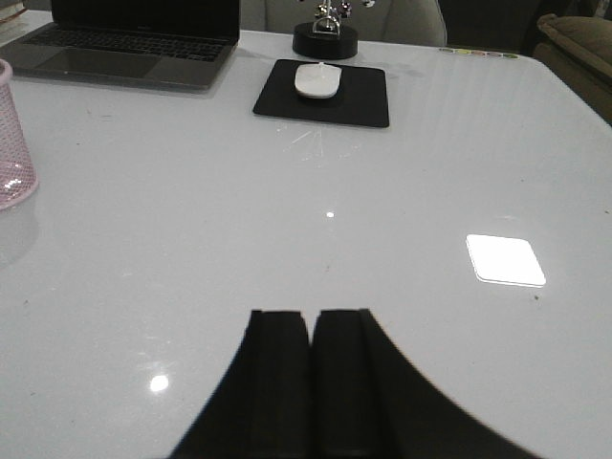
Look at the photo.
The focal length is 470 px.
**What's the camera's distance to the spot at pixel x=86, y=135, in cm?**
48.7 centimetres.

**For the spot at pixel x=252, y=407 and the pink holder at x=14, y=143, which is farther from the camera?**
The pink holder at x=14, y=143.

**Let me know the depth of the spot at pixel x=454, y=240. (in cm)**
38.9 centimetres.

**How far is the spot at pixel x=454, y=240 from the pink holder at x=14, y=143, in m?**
0.361 metres.

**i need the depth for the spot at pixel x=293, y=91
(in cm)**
62.1 centimetres.

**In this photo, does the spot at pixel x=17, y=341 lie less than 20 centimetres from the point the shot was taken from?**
No.

